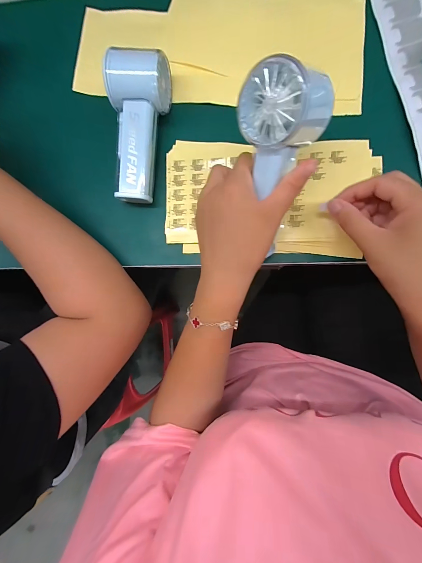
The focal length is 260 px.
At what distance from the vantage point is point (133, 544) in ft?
0.598

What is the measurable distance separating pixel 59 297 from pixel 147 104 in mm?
220

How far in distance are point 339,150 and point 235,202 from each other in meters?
0.156

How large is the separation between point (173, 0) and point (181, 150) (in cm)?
18.3

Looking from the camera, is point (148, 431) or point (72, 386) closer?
point (72, 386)

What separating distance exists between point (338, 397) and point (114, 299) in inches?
11.57

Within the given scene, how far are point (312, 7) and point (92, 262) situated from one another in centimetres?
37.7

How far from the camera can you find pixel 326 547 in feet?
0.506

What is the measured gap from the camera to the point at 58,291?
254 millimetres

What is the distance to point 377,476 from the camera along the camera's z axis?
6.83 inches

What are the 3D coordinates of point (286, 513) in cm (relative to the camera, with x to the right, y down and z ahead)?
(5.0, 15.4, 17.0)

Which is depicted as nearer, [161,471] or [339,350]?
[161,471]

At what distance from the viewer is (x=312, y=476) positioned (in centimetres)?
18.3

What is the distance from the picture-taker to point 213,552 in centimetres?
15.8

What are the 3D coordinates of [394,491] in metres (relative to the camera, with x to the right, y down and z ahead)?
(0.118, 0.136, 0.166)

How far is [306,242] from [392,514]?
8.79 inches

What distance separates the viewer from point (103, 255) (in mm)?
277

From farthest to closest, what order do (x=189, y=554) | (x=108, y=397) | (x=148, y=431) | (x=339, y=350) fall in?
(x=108, y=397), (x=339, y=350), (x=148, y=431), (x=189, y=554)

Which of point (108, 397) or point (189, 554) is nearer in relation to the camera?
point (189, 554)

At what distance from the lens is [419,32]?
27.3 centimetres

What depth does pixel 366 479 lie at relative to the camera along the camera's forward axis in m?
0.174

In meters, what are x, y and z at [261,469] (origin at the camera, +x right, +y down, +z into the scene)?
(0.037, 0.140, 0.192)

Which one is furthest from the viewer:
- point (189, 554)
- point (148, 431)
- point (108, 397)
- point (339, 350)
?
point (108, 397)
